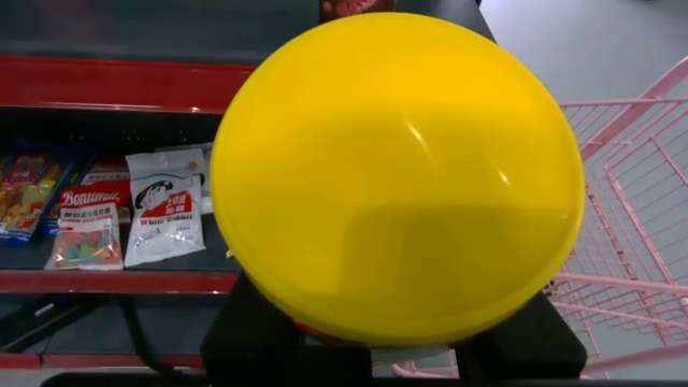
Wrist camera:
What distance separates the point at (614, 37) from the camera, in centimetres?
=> 232.8 centimetres.
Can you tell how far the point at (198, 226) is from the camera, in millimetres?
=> 634 millimetres.
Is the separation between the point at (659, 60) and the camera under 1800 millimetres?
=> No.
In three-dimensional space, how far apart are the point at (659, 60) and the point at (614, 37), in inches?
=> 11.9 inches.
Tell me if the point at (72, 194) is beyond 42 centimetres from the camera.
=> Yes.
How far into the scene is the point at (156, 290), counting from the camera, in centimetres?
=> 62.4 centimetres.
